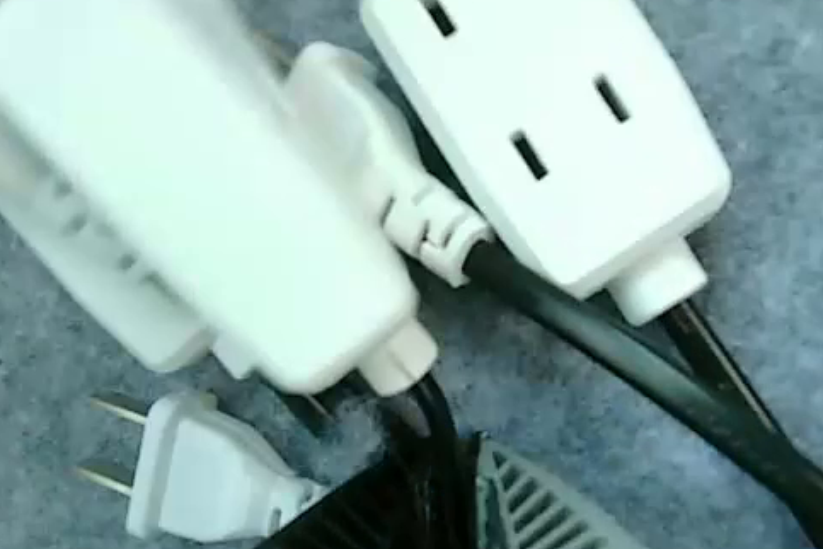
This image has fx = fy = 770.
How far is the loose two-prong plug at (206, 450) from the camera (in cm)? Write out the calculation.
Actual size ≈ 2.6 cm
Edges: (199, 541), (211, 396)
Apparent size = sqrt((211 - 199)^2 + (541 - 396)^2) = 145 px
Distance from the camera = focal length * actual size / apparent size = 770 * 2.6 / 145 = 13.8 cm
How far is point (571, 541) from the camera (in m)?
0.102
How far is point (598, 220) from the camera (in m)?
0.103
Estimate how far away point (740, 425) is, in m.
0.098
